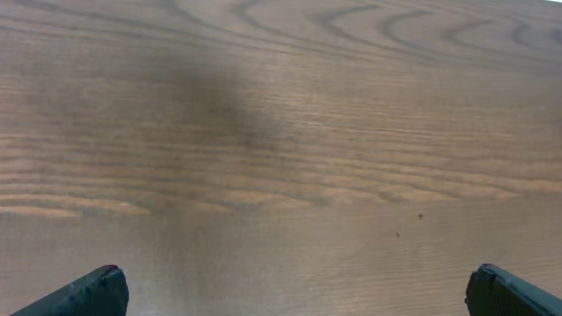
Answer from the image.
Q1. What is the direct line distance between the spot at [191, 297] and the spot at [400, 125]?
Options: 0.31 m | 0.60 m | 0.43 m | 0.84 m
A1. 0.31 m

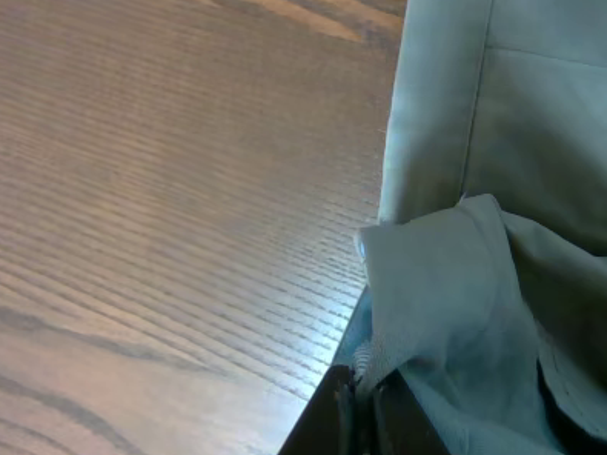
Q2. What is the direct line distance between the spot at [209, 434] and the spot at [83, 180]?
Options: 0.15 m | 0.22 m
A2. 0.15 m

